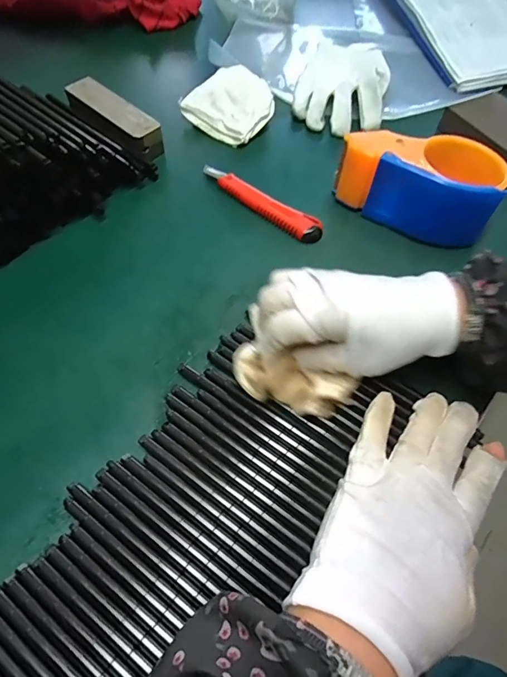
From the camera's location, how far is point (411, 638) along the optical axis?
193mm

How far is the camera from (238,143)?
0.451 m

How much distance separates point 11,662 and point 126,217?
1.078ft

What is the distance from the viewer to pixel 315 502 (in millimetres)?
261

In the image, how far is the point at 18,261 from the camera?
368 mm

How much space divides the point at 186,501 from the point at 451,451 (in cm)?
16.5

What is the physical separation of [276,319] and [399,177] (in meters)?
0.187

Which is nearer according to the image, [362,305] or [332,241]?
[362,305]

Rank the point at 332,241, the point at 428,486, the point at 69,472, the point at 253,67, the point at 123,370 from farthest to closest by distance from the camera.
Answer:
the point at 253,67 → the point at 332,241 → the point at 123,370 → the point at 69,472 → the point at 428,486

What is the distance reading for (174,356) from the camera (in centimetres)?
31.7

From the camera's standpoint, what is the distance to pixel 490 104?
466 mm

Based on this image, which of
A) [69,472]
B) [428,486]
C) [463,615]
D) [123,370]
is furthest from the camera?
[123,370]

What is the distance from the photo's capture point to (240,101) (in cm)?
46.0

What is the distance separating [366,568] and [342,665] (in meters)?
0.044

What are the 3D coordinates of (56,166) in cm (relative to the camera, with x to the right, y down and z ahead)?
(-16.3, -14.2, 35.2)

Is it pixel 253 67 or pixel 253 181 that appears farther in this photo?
pixel 253 67

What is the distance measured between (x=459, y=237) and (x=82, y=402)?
33.8 cm

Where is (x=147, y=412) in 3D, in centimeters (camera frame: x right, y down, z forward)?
(-7.3, 5.1, 29.3)

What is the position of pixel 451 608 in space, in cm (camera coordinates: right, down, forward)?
(9.6, 13.0, 20.6)

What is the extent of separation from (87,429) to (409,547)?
20.9 centimetres

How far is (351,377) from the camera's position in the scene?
280 mm

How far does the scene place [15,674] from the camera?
8.58 inches

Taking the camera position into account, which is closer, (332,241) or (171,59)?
(332,241)
